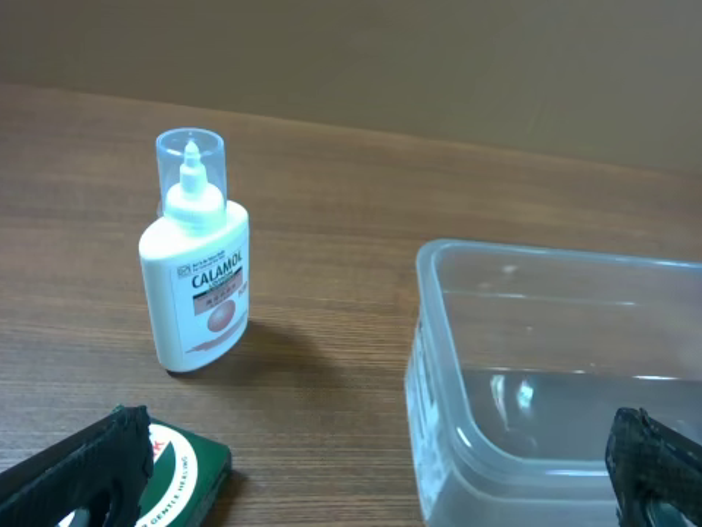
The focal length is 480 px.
Report the depth value at the surface at (389,129). -> ~59.2 centimetres
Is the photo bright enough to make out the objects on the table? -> Yes, it's adequately lit
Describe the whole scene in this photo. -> A white Calamol bottle with a clear cap stands on a brown wood-grain surface, with a clear plastic tub to its right. A green box with a white circular design is partly visible at the lower left. Black gripper fingers reach in from the lower left and lower right edges, and a plain wall fills the background.
Report the depth value at the white calamine bottle at (196,264). -> ~23.9 centimetres
Tell me how far into the scene the surface at (578,331) sits, measured from the camera. -> ~28.8 centimetres
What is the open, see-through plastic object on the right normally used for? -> Storing or holding things
